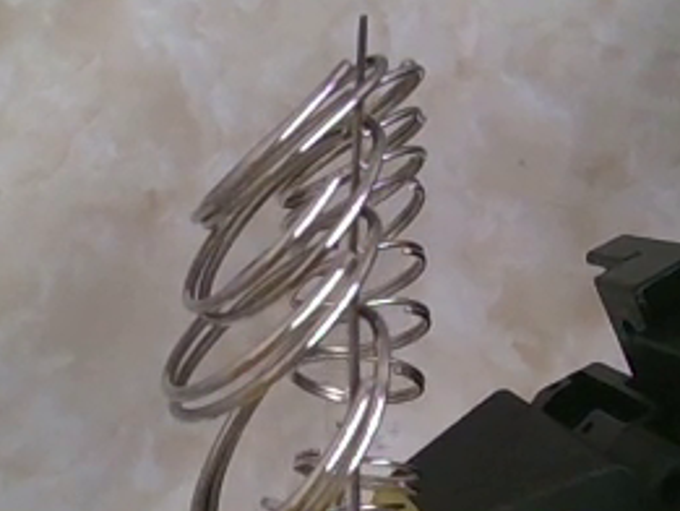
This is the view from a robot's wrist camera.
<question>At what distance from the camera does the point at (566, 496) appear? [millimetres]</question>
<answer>172</answer>
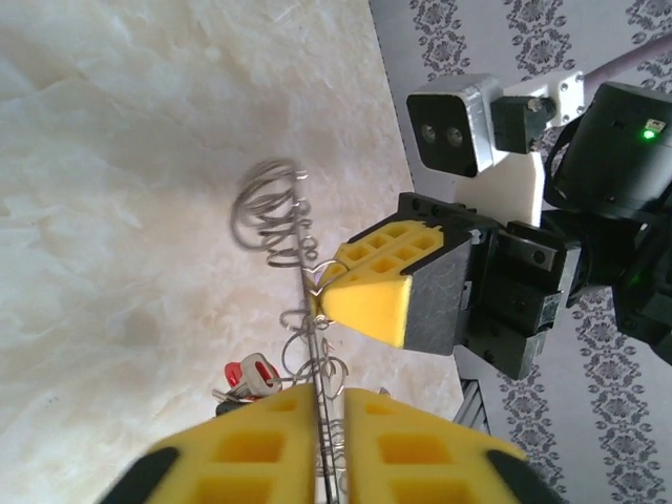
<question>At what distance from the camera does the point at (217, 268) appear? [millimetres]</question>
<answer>307</answer>
